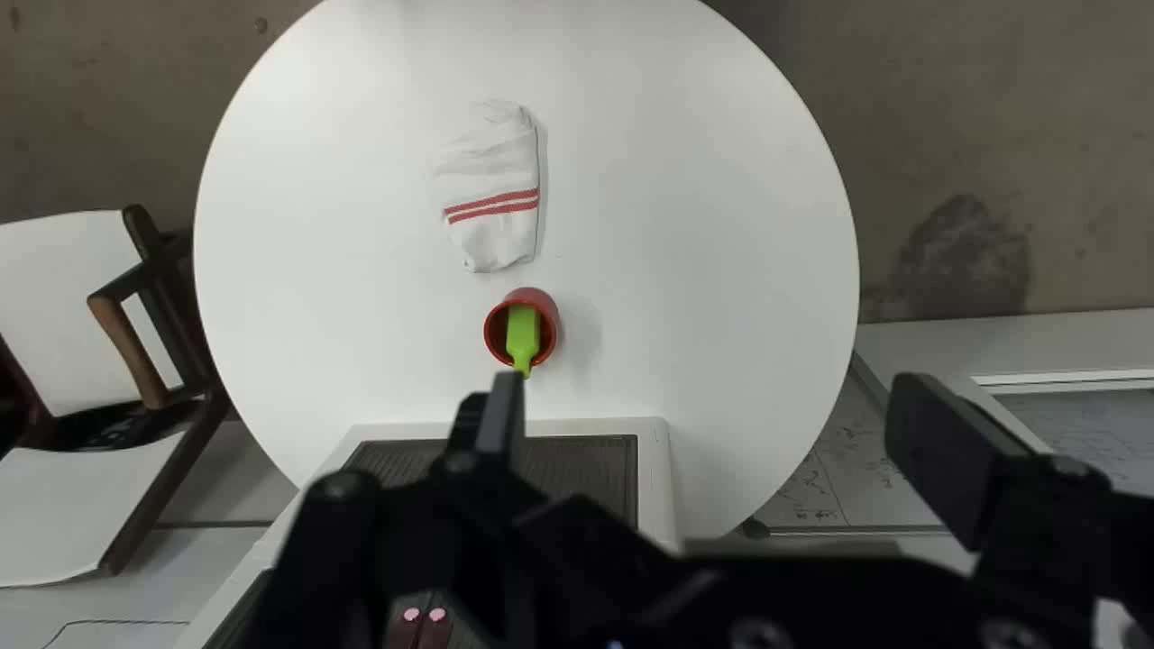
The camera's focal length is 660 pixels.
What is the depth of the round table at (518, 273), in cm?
88.8
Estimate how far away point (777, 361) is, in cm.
87.5
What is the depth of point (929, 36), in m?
1.347
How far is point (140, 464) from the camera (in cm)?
148.3
